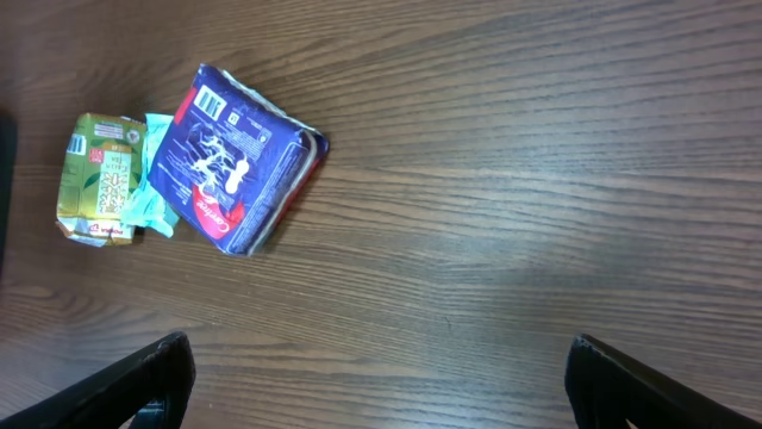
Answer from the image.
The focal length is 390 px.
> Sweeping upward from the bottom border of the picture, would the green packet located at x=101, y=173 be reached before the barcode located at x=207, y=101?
yes
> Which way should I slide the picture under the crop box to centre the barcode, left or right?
right
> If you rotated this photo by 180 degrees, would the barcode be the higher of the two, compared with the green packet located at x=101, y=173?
no
